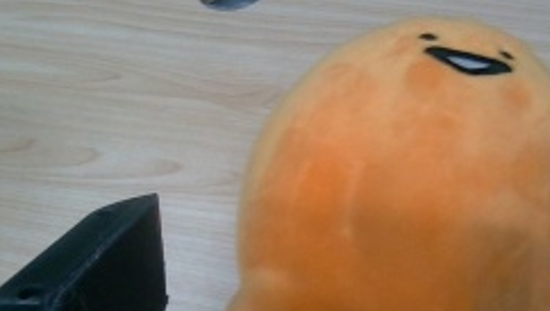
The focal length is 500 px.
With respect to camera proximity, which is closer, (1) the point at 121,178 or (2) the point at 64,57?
(1) the point at 121,178

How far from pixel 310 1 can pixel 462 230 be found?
27.6cm

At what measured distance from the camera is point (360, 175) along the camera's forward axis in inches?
5.22

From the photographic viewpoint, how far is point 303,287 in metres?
0.132

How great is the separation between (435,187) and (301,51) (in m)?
0.219

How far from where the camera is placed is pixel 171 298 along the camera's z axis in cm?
22.3

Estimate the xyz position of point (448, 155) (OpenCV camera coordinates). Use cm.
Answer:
(4.5, 0.0, 12.5)

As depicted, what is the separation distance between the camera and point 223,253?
235mm

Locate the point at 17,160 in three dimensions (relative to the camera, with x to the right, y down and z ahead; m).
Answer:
(-0.144, 0.003, 0.290)

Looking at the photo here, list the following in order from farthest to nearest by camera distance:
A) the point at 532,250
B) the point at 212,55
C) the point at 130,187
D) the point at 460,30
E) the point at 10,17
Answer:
1. the point at 10,17
2. the point at 212,55
3. the point at 130,187
4. the point at 460,30
5. the point at 532,250

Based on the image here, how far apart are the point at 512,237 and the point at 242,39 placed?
25.6 centimetres

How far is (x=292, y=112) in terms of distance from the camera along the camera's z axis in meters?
0.162

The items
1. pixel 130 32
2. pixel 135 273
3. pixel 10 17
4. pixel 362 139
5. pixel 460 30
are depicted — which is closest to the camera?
pixel 135 273

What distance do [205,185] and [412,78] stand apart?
14.6 cm

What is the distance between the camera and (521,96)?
0.137 m

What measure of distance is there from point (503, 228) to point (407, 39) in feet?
0.236

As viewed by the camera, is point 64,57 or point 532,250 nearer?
point 532,250

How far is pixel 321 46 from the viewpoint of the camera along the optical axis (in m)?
0.327

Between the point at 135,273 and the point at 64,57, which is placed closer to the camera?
the point at 135,273

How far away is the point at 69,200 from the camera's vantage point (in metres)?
0.267

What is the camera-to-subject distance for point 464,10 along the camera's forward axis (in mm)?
337

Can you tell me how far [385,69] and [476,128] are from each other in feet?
0.118

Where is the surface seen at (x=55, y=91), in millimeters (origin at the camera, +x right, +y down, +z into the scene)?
(-136, -39, 325)
